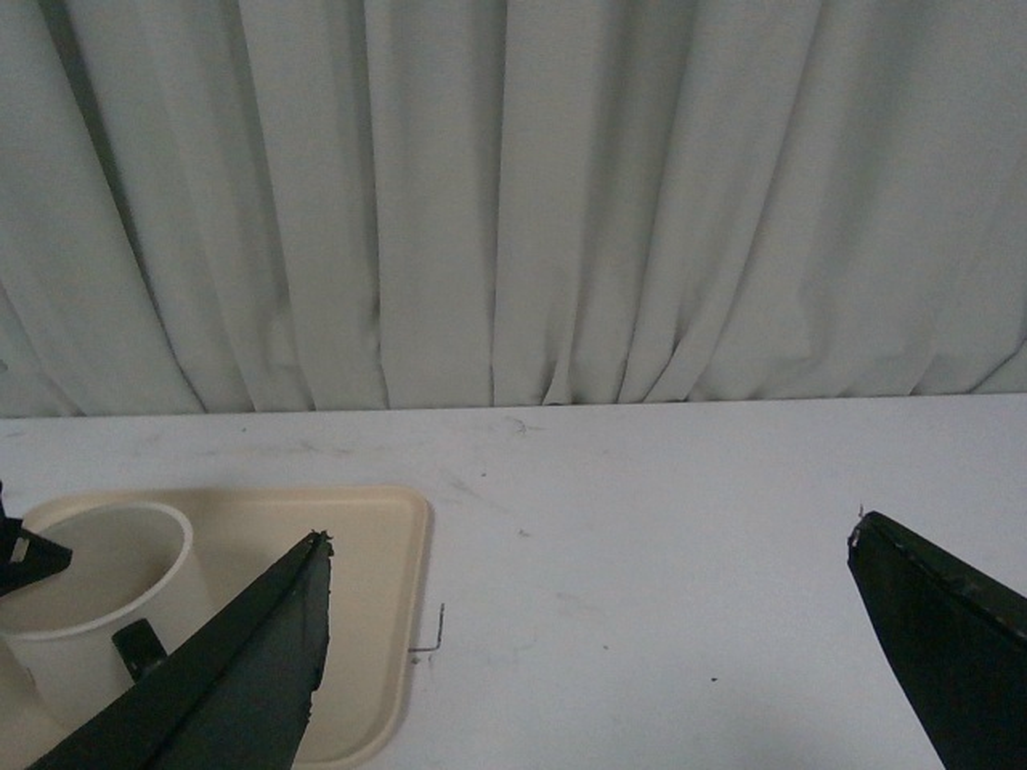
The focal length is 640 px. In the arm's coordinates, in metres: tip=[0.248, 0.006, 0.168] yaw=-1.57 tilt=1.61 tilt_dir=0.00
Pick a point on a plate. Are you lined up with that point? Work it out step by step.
Plate: pixel (377, 554)
Spot straight below the gripper: below the image
Offset right in the image ≈ -0.107 m
Offset up in the image ≈ 0.268 m
Image right, in the arm's axes = (cos(yaw), sin(yaw)) = (cos(-1.57), sin(-1.57)) = (0.001, -1.000)
Image up, in the arm's axes = (-sin(yaw), cos(yaw)) = (1.000, 0.001)
Move = offset right × image right + offset up × image up = -0.107 × (0.001, -1.000) + 0.268 × (1.000, 0.001) = (0.268, 0.107) m
Target = tip + move = (0.248, 0.006) + (0.268, 0.107) = (0.516, 0.113) m
Length of the move = √(0.268² + 0.107²) = 0.289 m
Lined up (within 0.02 m)? 0.289 ≥ 0.02, so no
